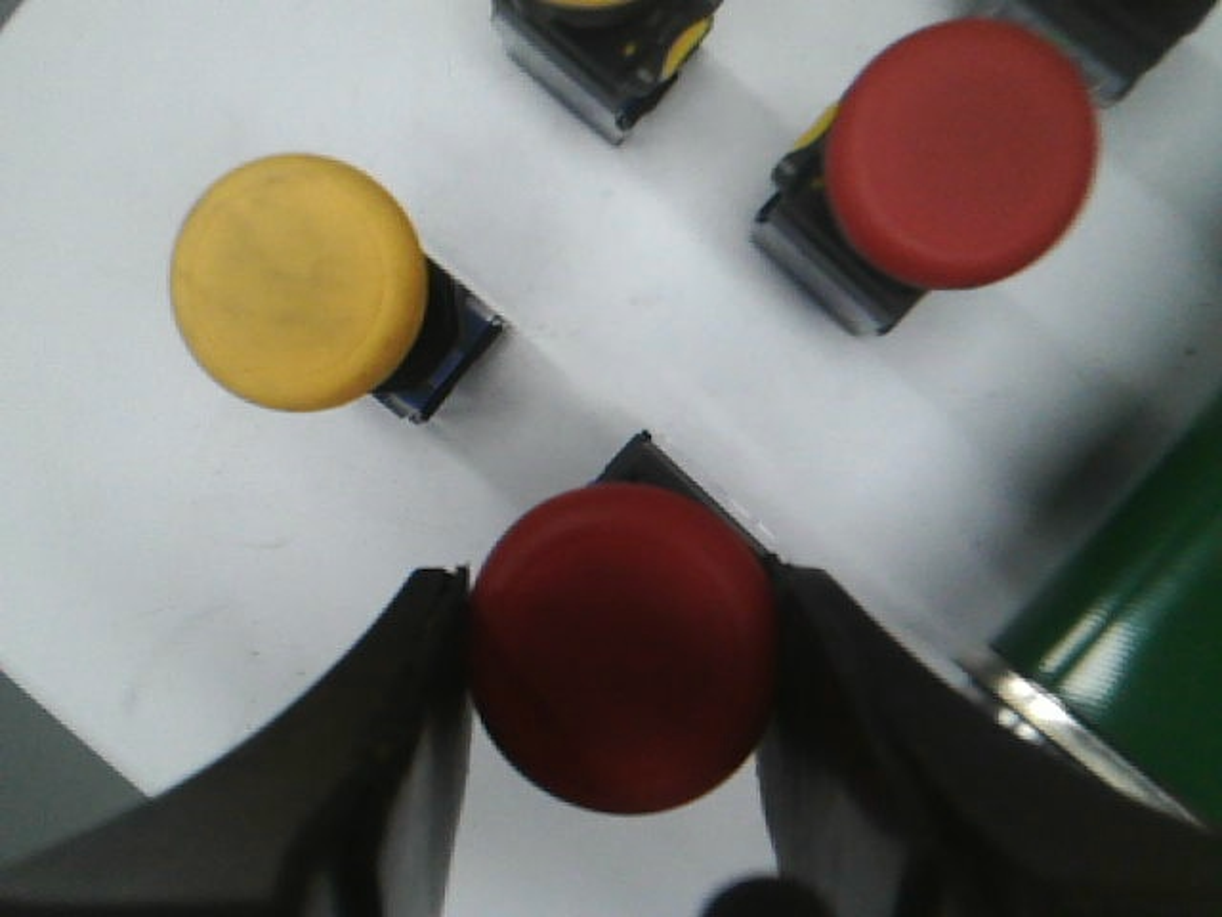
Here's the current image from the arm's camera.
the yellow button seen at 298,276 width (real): 4cm.
